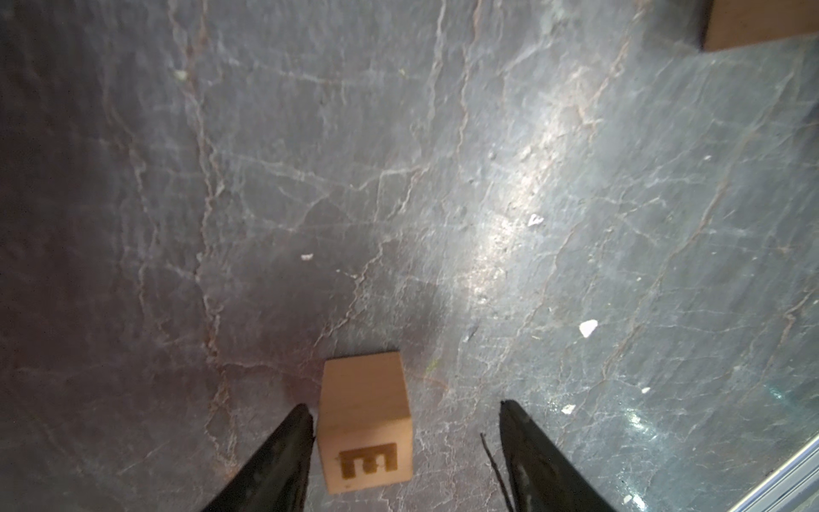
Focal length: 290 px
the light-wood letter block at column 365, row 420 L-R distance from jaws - Left: 13 millimeters.
